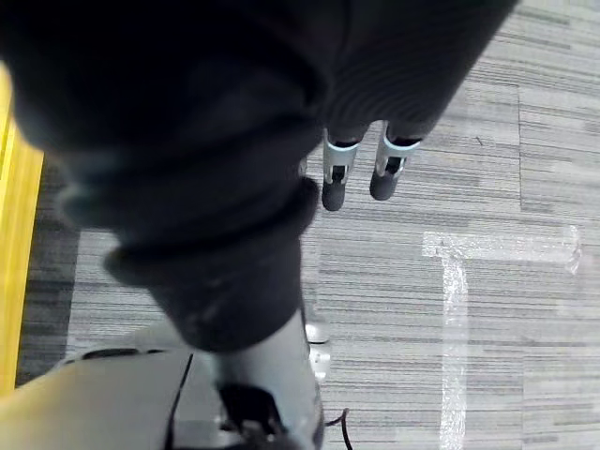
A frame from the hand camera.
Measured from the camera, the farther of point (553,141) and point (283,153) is point (553,141).
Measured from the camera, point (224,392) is 93 mm away.
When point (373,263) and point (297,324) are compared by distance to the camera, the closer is point (297,324).
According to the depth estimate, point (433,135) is 731 mm from the camera.
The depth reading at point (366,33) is 63 mm.
